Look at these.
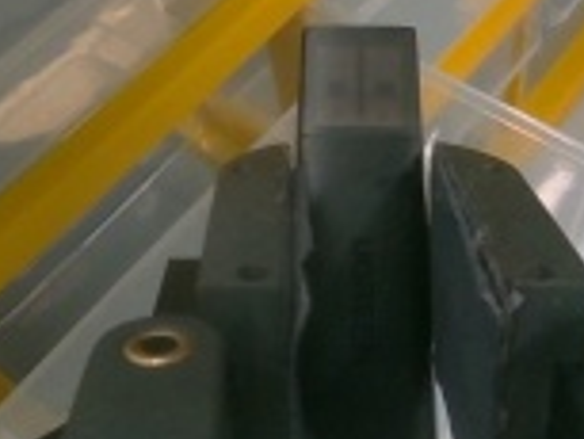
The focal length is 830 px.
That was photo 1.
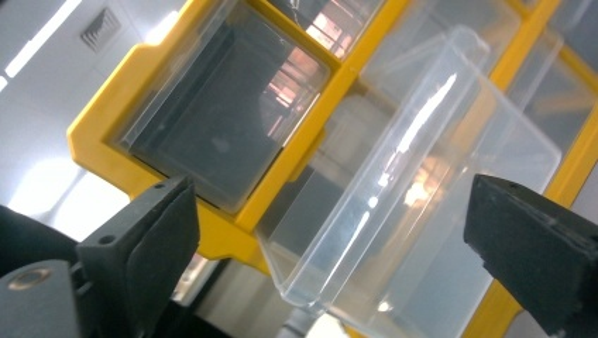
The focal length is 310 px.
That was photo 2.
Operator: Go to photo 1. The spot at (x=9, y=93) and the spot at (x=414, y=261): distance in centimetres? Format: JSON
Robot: {"value_cm": 8.5}
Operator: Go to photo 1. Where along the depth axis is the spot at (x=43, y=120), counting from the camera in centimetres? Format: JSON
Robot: {"value_cm": 15.5}
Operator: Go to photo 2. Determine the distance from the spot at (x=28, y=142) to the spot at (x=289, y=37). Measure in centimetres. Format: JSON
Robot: {"value_cm": 199.3}
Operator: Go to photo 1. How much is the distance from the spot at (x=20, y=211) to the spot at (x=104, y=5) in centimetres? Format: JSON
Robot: {"value_cm": 4.2}
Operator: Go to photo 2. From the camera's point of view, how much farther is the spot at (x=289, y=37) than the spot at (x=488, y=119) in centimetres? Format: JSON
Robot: {"value_cm": 5.3}
